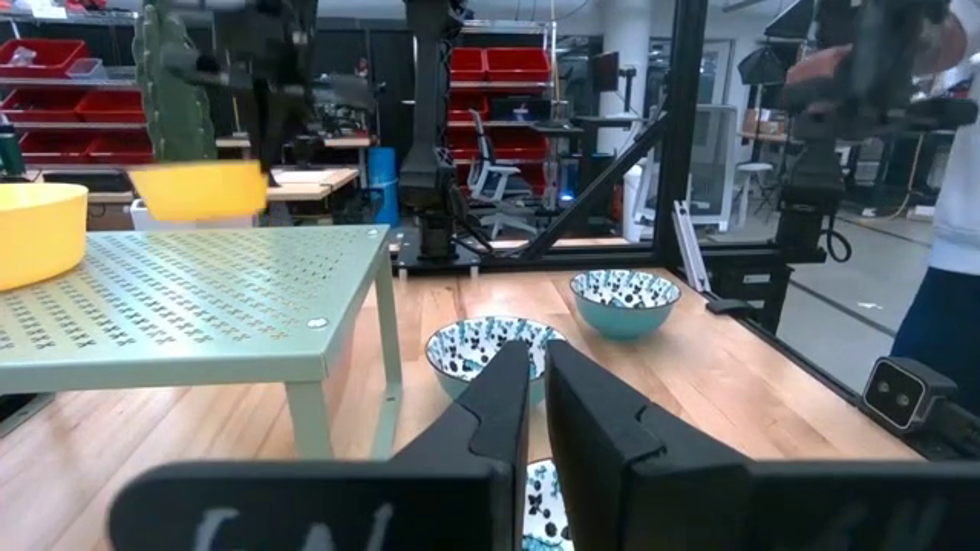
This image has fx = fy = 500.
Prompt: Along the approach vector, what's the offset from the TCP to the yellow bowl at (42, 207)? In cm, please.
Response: 17.4

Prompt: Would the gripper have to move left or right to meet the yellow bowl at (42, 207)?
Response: left

